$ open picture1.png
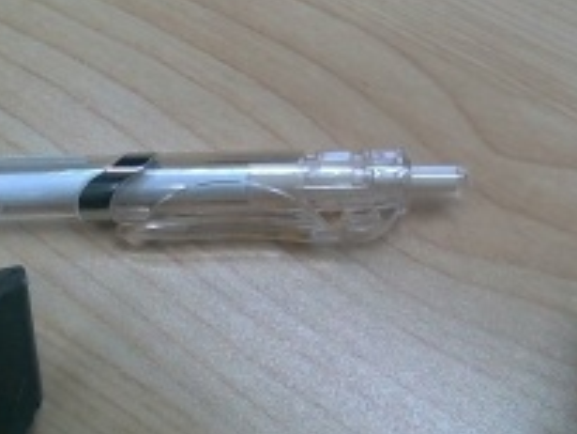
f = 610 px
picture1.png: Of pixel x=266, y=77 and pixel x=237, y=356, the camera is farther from pixel x=266, y=77.
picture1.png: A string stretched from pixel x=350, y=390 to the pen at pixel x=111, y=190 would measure 52mm.
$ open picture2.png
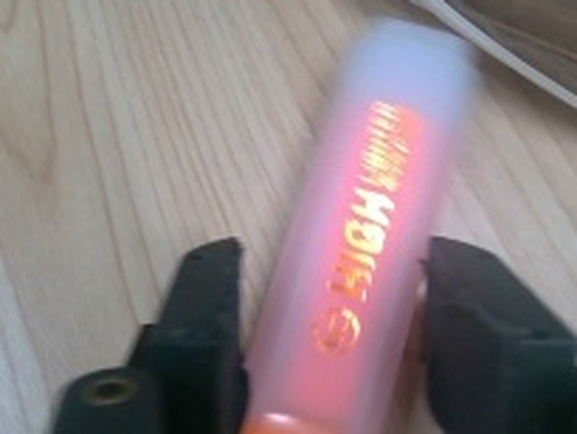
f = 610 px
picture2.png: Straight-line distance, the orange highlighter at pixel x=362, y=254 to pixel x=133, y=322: 47mm.
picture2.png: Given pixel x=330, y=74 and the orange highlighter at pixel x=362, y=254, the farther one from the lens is pixel x=330, y=74.
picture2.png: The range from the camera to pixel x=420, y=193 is 96mm.
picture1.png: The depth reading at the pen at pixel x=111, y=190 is 103mm.
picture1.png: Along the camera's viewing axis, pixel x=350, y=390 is 96mm out.
